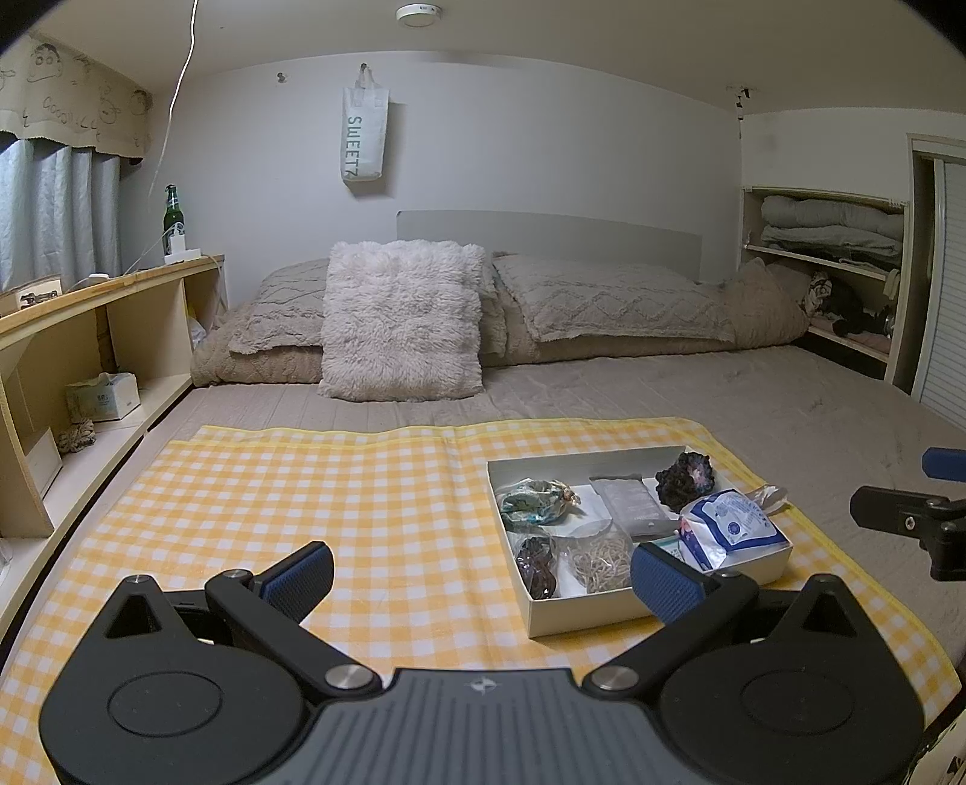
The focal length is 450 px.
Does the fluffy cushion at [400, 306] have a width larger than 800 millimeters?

no

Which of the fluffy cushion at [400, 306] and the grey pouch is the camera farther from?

fluffy cushion

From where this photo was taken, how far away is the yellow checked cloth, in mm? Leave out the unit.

595

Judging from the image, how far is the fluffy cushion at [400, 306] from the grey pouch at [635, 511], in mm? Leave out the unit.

641

